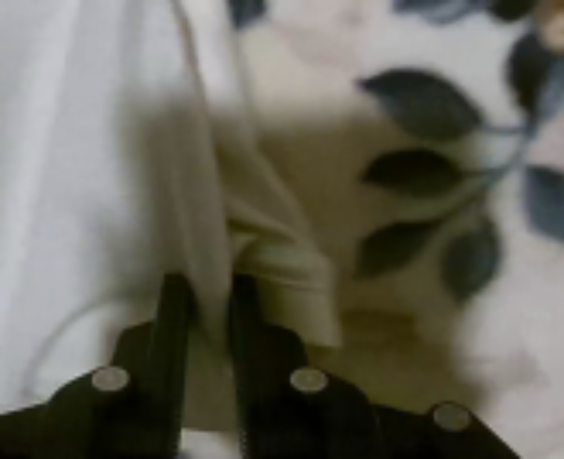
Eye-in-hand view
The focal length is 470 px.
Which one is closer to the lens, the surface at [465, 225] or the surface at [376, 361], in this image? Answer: the surface at [465, 225]
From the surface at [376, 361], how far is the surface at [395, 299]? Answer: approximately 2.3 centimeters
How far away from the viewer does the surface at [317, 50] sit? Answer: approximately 11.4 centimeters
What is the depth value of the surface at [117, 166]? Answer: approximately 12.8 centimeters
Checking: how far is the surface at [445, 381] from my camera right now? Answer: approximately 13.3 centimeters
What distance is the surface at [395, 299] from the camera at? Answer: approximately 13.0 centimeters
